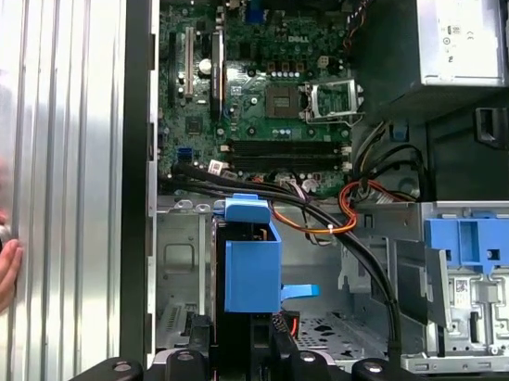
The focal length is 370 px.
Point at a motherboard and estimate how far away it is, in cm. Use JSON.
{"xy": [259, 92], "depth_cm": 46.1}
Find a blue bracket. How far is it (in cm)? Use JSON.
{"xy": [479, 245], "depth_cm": 30.1}
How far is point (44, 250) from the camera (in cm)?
45.1
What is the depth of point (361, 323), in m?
0.43
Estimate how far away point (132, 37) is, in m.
0.30
